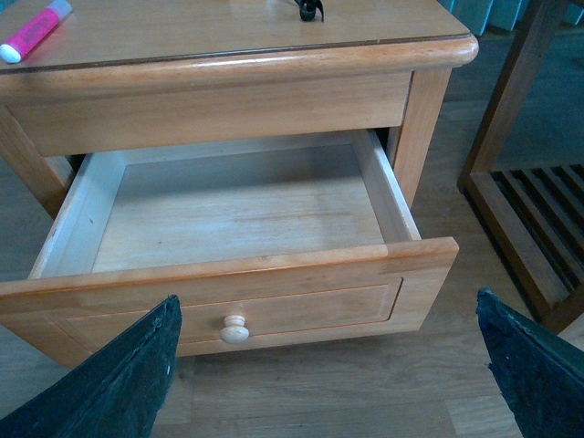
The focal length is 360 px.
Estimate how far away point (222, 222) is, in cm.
46.2
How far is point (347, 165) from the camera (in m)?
0.516
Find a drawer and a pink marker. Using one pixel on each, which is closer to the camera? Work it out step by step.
Drawer: at (288, 233), depth ≈ 44.5 cm
Pink marker: at (25, 40), depth ≈ 31.8 cm
Depths: 31.8 < 44.5
Closer: pink marker
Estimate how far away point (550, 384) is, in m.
0.075
